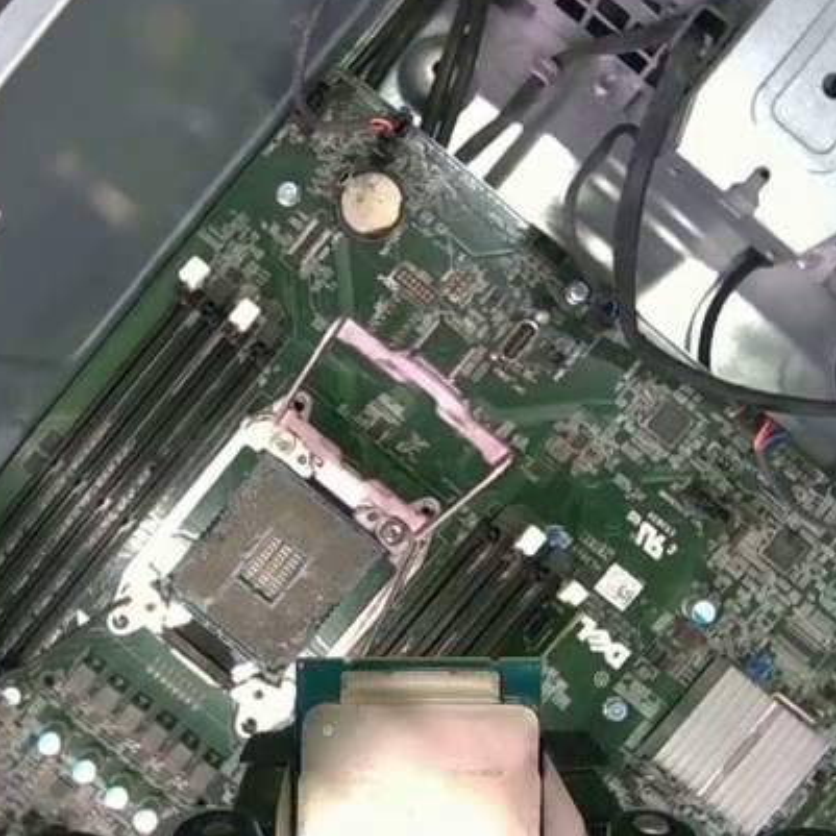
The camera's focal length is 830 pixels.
What does the finned silver heatsink located at x=732, y=741 measure across in cm? Roughly is fine.
Looks like 5 centimeters.

